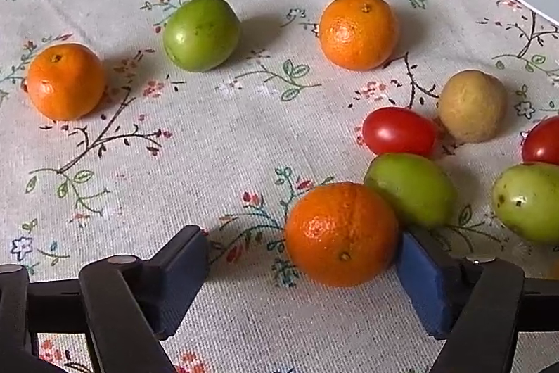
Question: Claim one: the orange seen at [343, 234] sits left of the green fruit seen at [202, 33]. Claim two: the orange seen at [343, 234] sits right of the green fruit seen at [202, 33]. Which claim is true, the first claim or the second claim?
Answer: The second claim.

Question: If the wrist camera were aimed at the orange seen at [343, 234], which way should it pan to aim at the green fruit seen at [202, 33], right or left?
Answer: Left.

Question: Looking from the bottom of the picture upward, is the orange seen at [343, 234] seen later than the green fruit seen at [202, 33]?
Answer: No.

